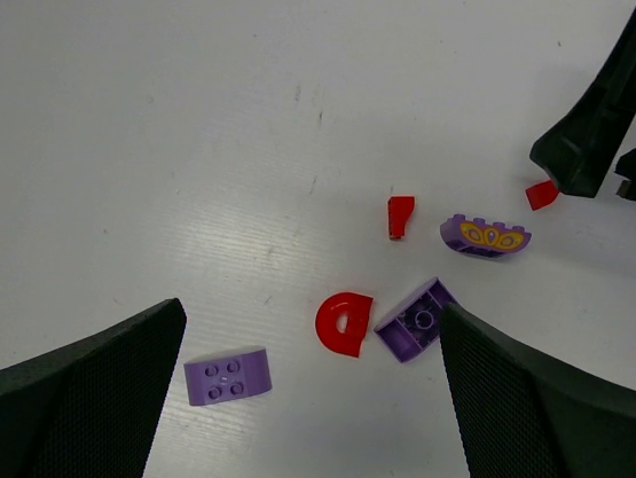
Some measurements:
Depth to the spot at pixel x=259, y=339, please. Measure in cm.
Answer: 34.8
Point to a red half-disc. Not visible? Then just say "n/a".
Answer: x=343, y=326
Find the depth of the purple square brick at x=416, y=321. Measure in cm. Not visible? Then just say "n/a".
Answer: 31.3
